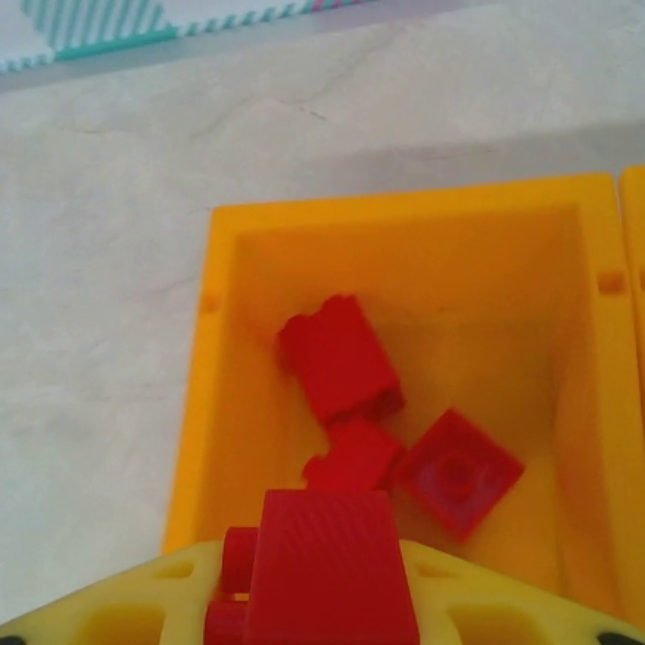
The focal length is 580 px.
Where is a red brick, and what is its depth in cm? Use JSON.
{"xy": [327, 604], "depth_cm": 6.6}
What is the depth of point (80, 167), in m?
0.33
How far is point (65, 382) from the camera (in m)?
0.28
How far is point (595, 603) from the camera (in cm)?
14.6
